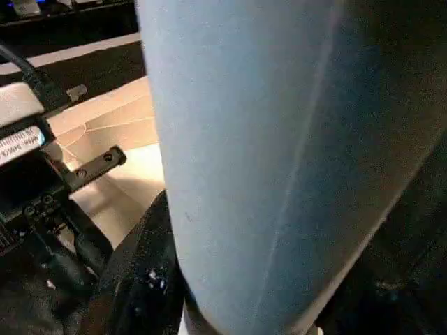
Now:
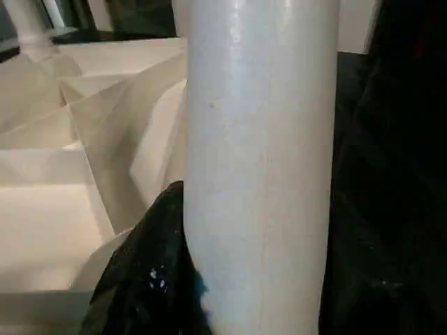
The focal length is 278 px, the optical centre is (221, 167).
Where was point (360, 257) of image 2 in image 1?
on the gripper
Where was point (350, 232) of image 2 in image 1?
on the gripper
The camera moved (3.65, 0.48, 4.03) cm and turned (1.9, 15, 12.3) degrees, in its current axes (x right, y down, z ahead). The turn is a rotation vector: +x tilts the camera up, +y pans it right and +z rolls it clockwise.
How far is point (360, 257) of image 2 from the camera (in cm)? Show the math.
Same point in image 1: it moves with the camera, so can't triangulate
Depth: about 6.5 cm
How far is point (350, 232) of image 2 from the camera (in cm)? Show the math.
Same point in image 1: it moves with the camera, so can't triangulate
Depth: about 7.2 cm
